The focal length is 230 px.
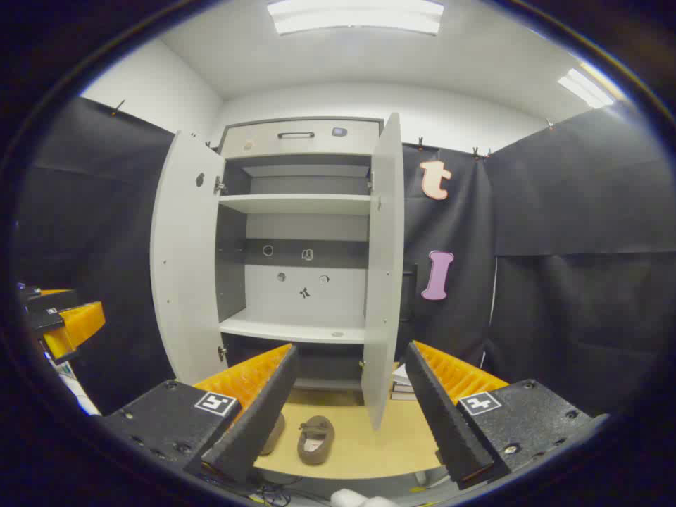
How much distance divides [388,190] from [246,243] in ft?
2.315

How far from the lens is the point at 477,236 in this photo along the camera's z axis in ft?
3.781

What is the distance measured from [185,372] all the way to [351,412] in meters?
0.548

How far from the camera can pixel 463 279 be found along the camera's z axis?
1.137 meters

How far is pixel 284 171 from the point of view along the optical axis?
84.7 cm

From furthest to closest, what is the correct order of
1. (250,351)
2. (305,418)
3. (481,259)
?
(481,259), (250,351), (305,418)

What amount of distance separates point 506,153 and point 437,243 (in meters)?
0.887

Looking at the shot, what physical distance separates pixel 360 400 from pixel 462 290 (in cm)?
87.5

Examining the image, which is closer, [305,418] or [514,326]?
[305,418]

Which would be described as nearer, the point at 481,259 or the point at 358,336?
the point at 358,336

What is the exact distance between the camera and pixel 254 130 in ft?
2.039

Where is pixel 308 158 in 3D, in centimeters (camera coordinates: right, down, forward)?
(-9.9, -35.7, 67.9)

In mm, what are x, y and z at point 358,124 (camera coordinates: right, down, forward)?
(61, -490, 638)

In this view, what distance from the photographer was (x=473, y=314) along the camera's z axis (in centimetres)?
110.8

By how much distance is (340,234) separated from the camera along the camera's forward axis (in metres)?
0.941

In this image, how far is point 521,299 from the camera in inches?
34.30

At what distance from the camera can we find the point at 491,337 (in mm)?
1037

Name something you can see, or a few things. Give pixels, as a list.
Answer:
- tabletop [368,448]
- open shoe cabinet [298,211]
